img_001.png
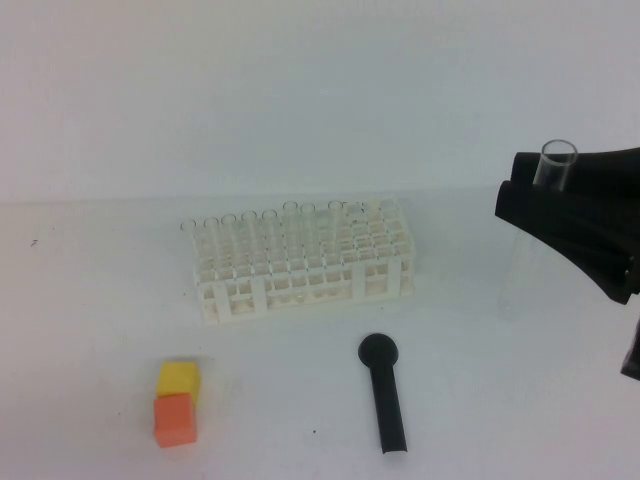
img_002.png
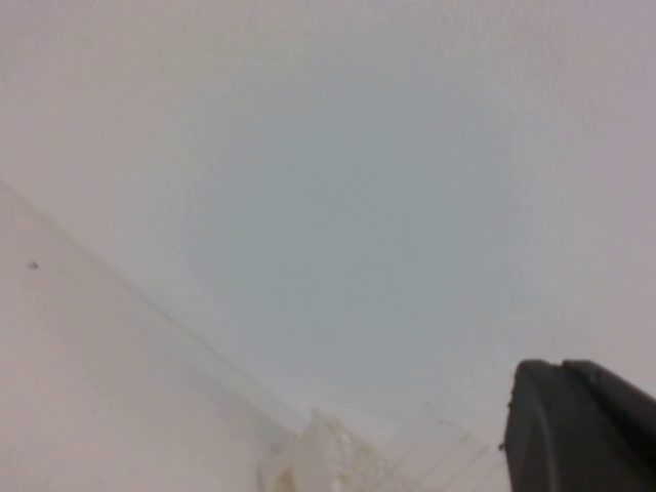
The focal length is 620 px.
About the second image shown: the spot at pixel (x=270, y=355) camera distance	0.507 m
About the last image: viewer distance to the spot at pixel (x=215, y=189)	0.444 m
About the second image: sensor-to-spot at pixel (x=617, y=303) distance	0.512 m
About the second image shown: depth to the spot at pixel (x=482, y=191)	0.464 m
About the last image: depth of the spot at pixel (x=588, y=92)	0.440 m
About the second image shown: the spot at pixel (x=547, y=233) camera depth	0.483 m
